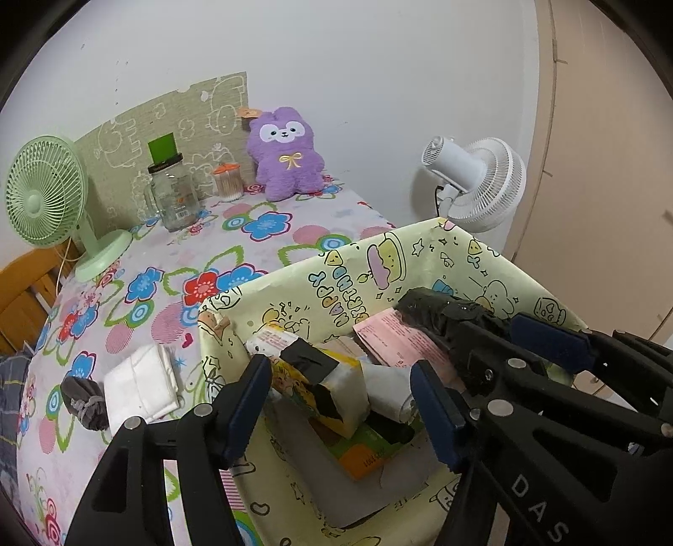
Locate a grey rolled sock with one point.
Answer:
(82, 401)

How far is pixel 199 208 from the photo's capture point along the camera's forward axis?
1.461ft

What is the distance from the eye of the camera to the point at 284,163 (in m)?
0.434

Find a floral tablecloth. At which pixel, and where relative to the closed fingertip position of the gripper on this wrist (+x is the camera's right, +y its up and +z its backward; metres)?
[177,261], offset (-0.252, 0.086, -0.215)

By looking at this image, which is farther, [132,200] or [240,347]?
[132,200]

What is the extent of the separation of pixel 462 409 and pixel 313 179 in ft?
1.582

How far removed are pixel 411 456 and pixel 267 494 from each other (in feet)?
0.360

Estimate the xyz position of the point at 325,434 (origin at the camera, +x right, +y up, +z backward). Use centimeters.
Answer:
(-0.9, -8.8, -14.5)

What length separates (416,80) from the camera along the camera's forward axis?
50.1cm

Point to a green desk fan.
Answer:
(51, 189)

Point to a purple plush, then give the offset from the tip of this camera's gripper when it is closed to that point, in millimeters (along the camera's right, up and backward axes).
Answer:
(288, 153), offset (-95, 300, -303)

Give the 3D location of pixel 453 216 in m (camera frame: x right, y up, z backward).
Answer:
(0.311, 0.211, -0.635)

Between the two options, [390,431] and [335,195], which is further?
[335,195]

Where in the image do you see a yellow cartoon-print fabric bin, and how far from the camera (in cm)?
(320,273), 16.7 cm

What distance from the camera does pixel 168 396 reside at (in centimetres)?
17.3

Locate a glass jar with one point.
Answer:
[173, 198]

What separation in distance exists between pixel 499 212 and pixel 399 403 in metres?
0.587

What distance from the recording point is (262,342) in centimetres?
15.1

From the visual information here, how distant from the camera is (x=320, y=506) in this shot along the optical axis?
125 mm

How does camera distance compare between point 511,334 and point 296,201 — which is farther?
point 296,201

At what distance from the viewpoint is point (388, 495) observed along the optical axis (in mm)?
129

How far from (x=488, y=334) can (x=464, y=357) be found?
0.018 metres

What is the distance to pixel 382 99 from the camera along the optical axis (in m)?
0.523
